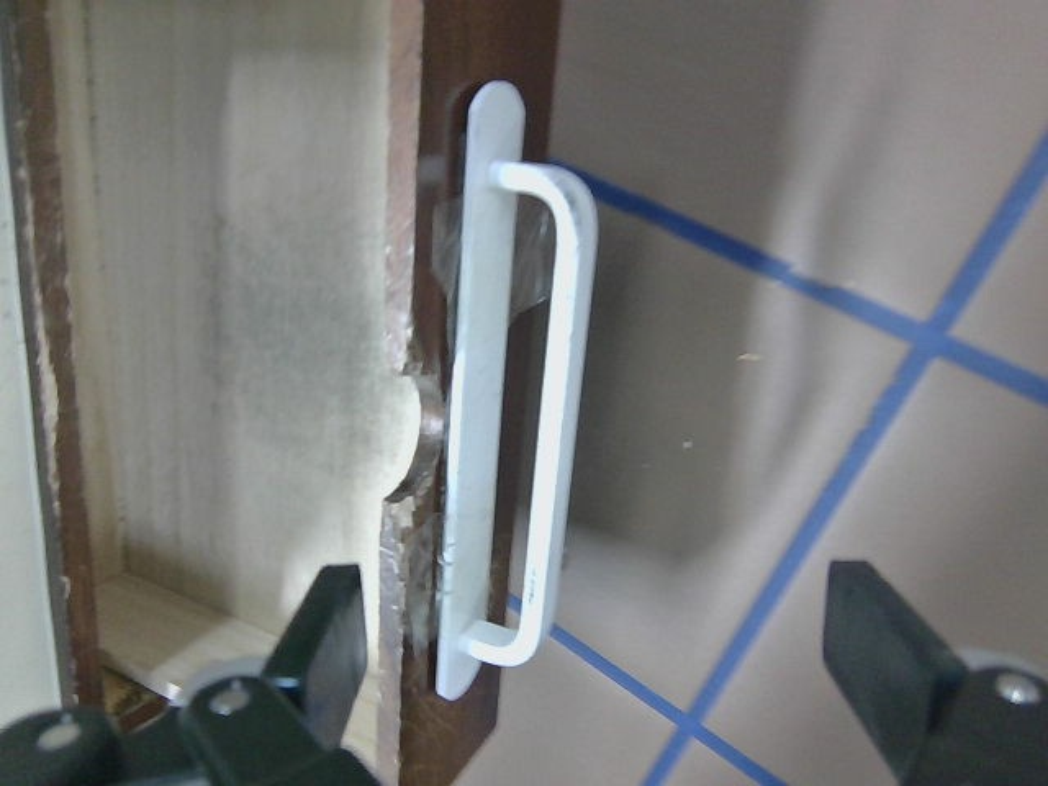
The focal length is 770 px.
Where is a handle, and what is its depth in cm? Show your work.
Position in the image: (470, 639)
Opposite edges: (499, 665), (533, 164)
Size in pixels = √((533 - 499)² + (665 - 164)²) = 502 px
True size ≈ 16.4 cm
Distance = focal length × true size / size in pixels = 770 × 16.4 / 502 = 25.2 cm
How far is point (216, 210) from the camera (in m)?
0.327
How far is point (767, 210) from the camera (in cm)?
33.3
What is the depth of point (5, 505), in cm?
27.1
